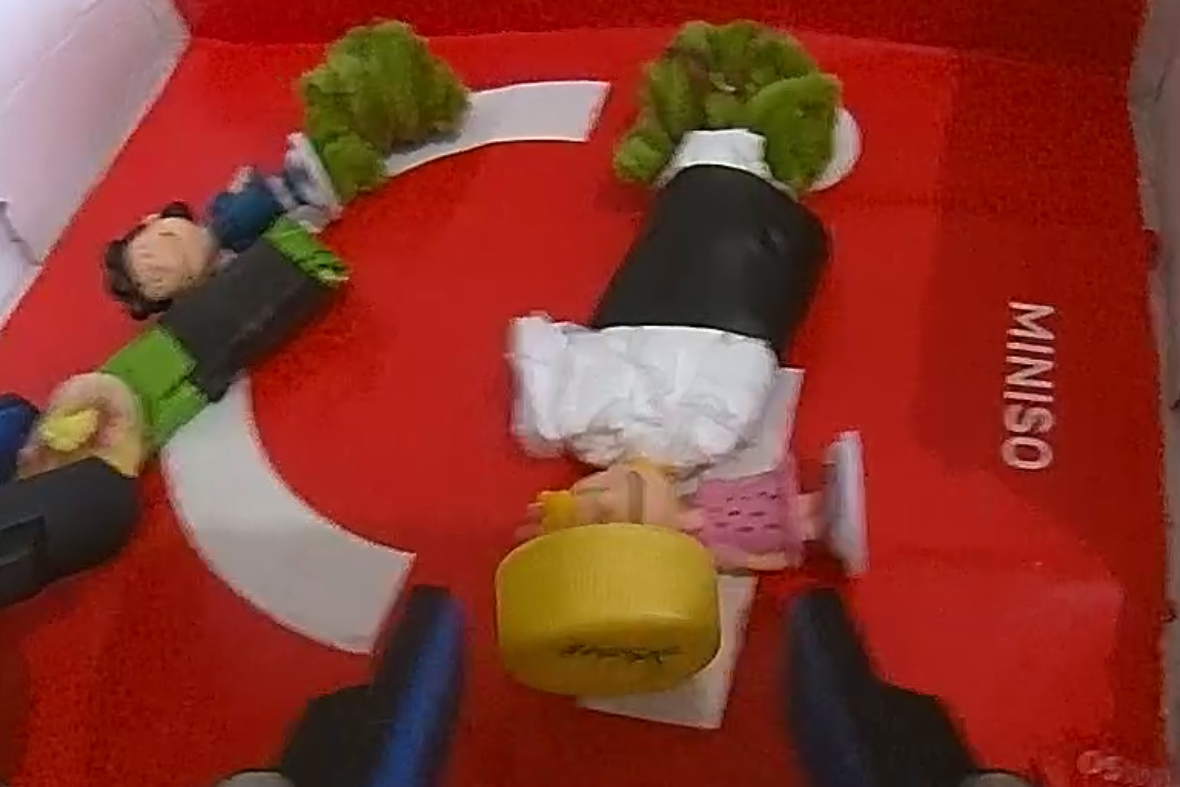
Prompt: How wide is the yellow cap at (604, 609), so I know how far to open the claw in cm?
Response: 2.7 cm

Prompt: How far back from the lens is the small pink doll at (749, 518) in cm?
Response: 13.0 cm

